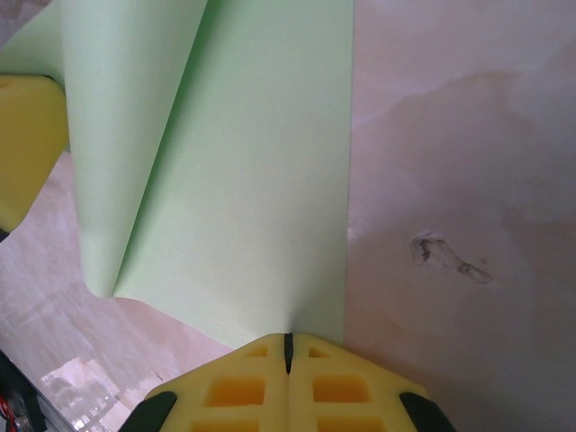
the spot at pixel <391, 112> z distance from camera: 0.061m.
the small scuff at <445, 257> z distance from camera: 0.064m.
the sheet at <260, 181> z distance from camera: 0.083m.
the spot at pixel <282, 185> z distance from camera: 0.080m.
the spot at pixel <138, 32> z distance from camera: 0.068m.
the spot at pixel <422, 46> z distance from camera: 0.056m.
